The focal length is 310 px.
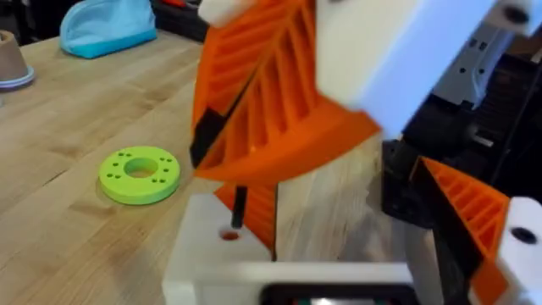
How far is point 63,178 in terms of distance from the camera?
354 mm

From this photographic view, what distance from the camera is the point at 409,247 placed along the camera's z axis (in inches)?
14.79

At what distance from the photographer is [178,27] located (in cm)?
77.6

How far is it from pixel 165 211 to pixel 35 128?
229 millimetres

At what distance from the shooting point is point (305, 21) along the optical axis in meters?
0.108

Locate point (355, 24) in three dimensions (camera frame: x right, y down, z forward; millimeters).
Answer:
(24, -37, 86)

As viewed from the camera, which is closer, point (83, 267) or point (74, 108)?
point (83, 267)

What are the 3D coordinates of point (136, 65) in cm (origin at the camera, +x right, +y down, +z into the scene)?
(-26.3, -17.9, 61.4)

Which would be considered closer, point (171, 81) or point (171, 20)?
point (171, 81)

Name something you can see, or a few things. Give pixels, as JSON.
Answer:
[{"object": "white holder", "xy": [203, 259]}, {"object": "thin dark screw", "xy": [240, 206]}]

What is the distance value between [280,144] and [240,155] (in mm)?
21

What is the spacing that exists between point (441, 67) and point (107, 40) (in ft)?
2.206

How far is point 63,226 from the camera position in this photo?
307mm

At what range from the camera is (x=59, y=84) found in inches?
19.99

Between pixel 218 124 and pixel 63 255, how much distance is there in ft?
0.828

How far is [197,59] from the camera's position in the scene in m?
0.696

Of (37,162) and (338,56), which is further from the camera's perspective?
(37,162)

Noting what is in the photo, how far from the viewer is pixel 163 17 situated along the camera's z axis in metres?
0.775
